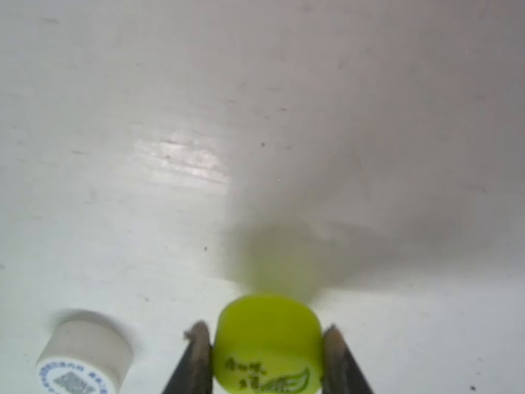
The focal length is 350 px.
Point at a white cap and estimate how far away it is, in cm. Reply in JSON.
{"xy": [82, 358], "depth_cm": 11.6}
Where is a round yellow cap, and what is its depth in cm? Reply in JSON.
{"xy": [264, 360], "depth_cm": 8.6}
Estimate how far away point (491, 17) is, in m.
0.068
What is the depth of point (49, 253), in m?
0.109
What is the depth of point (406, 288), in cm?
10.3
